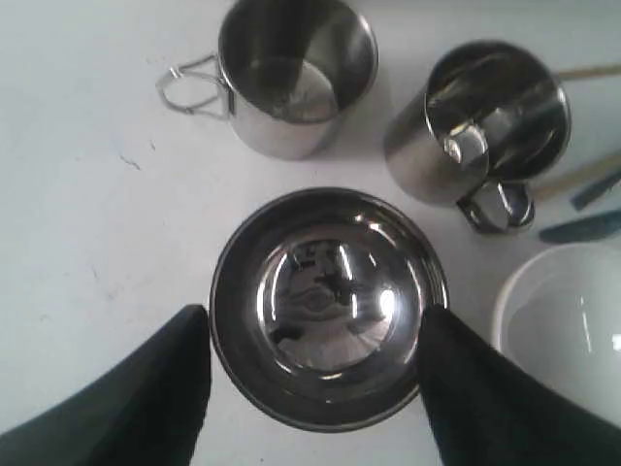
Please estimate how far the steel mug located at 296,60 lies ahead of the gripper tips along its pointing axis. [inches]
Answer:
Counting only the direction the gripper points, the steel mug located at 296,60 is ahead of the jaw tips by 9.6 in.
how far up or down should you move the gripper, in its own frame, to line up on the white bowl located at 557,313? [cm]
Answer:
For the arm to point straight at the white bowl located at 557,313, its up/down shift in the tool frame is 10.1 cm down.
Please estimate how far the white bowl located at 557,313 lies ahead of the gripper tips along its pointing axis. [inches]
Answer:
Counting only the direction the gripper points, the white bowl located at 557,313 is ahead of the jaw tips by 6.8 in.
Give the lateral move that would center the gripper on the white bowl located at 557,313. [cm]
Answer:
Compared with the fingertips, the white bowl located at 557,313 sits off to the side by 16.1 cm to the right.
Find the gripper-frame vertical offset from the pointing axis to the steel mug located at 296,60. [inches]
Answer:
For the arm to point straight at the steel mug located at 296,60, its up/down shift in the gripper's frame is 2.1 in up.
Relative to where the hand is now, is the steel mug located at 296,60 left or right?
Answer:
For alignment with the steel mug located at 296,60, the direction of travel is left.
